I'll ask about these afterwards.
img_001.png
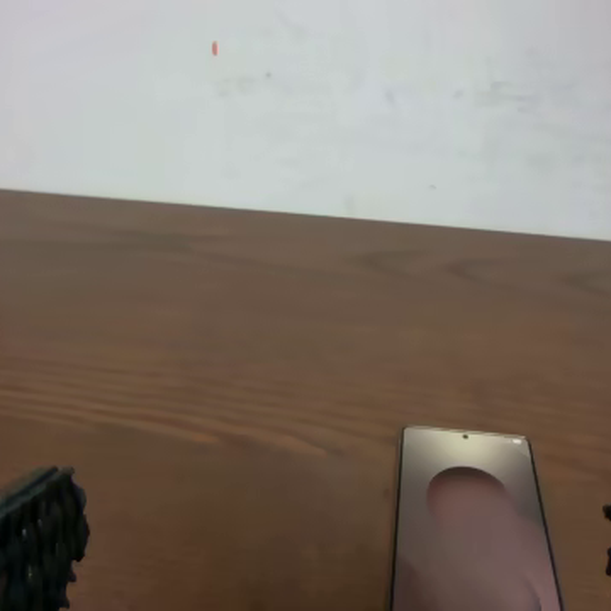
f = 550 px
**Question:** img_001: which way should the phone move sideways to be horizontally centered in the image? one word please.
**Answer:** Left.

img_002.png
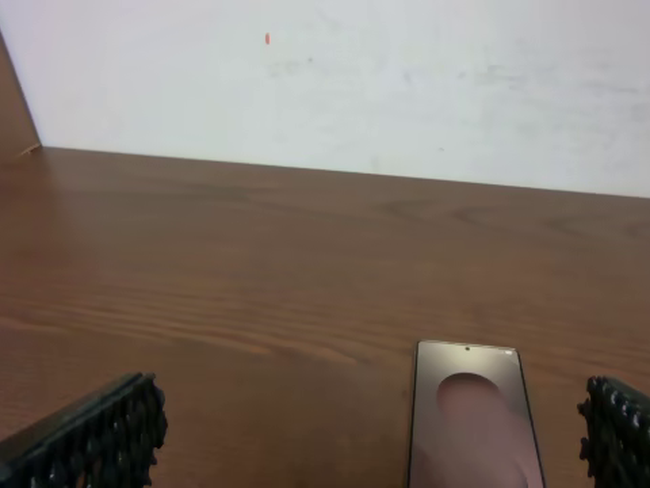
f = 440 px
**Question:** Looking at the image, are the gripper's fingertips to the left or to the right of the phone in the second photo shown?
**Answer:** Left.

